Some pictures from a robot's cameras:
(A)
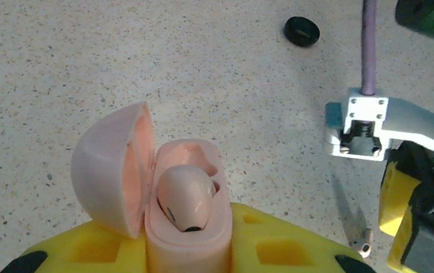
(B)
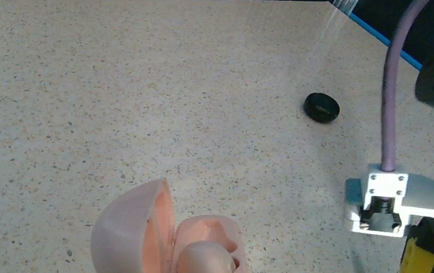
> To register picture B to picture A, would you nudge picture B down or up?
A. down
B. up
B
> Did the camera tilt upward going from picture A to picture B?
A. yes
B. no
A
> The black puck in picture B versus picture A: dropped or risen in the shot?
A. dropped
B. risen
A
